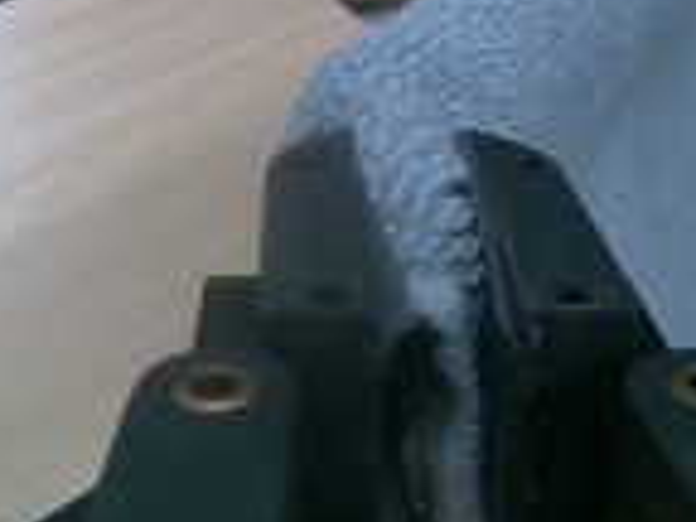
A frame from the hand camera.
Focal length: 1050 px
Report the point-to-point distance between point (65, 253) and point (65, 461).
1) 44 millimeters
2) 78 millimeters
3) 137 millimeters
2
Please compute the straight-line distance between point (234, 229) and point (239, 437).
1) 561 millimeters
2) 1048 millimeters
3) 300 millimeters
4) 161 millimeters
3
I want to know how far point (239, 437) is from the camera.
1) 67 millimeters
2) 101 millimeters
1
